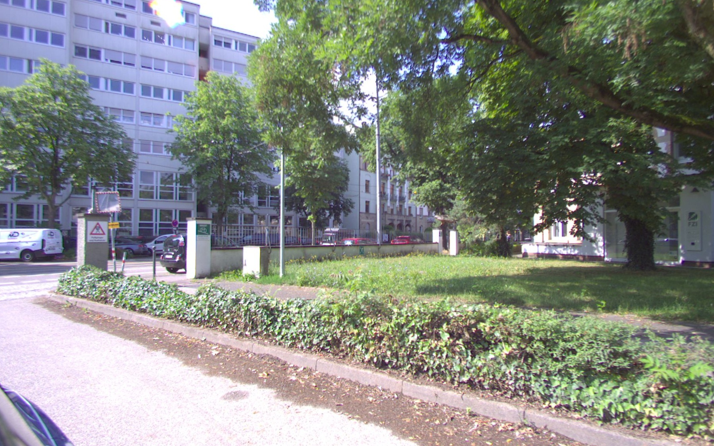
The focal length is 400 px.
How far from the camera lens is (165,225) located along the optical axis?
4009 centimetres

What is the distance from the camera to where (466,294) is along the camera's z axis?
8.00m

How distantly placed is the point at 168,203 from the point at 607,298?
133 feet

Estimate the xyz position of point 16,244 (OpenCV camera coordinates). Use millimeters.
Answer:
(-19357, 1214, 22669)

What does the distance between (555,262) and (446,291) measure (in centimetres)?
1266

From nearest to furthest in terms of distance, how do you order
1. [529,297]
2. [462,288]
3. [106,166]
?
[529,297]
[462,288]
[106,166]

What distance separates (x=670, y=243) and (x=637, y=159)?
207 inches

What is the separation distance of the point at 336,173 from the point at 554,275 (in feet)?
47.3

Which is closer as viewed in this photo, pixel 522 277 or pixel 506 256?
pixel 522 277

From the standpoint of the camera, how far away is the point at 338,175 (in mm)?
23326

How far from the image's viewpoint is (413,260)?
19.2 meters

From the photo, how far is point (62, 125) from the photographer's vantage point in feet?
76.9

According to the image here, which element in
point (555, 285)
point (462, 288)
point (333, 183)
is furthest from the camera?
point (333, 183)

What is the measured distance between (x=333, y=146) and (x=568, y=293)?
591cm

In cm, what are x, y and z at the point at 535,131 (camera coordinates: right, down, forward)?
(503, -249, 1118)

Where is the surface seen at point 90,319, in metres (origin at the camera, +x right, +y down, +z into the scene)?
(-4.62, 1.64, 6.93)

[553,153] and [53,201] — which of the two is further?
[53,201]

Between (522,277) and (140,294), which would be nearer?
(140,294)

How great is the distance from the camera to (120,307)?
6.67m

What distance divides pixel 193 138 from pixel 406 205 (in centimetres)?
4644

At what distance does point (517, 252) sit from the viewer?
69.8ft

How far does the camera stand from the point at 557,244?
24.8 m

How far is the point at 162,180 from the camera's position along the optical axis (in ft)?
131
